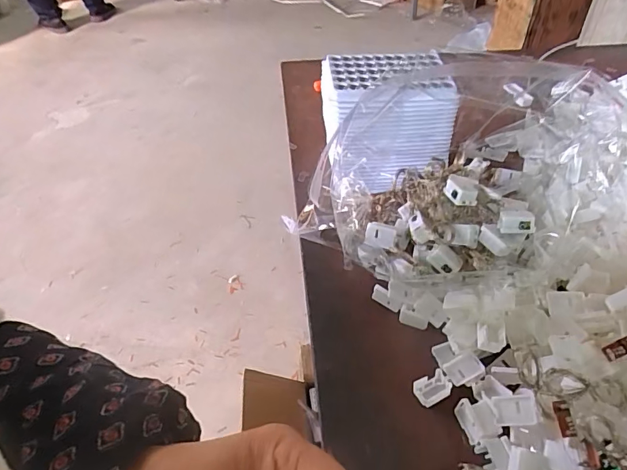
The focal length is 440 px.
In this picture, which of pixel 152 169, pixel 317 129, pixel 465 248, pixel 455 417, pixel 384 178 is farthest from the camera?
pixel 152 169

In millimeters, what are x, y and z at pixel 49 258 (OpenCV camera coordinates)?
(-844, 74, 1506)

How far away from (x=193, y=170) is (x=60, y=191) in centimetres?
48.3

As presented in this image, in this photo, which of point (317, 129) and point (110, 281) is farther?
point (110, 281)

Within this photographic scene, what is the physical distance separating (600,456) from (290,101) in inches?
23.30

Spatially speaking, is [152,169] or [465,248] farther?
[152,169]

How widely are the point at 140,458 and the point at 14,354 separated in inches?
5.18

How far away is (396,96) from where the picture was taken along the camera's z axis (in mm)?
425

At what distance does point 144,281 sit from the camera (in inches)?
54.34

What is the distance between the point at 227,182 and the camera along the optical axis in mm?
1807

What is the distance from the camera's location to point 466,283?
1.201 ft

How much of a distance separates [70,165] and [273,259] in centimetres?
101.9

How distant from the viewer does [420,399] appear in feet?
1.085

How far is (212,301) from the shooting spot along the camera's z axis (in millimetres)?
1322

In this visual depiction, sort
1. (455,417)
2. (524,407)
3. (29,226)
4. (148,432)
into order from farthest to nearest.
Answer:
(29,226) > (455,417) > (524,407) > (148,432)

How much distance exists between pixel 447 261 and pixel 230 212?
1337 mm

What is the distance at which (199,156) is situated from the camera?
6.374ft

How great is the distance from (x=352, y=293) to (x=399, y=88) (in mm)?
202

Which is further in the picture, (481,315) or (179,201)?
(179,201)

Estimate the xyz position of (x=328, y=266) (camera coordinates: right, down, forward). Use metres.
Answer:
(0.015, 0.031, 0.435)

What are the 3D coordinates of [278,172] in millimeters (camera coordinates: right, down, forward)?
(-135, -248, 1773)

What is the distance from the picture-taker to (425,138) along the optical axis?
1.517 ft

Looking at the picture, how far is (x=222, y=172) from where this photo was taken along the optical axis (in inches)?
73.74
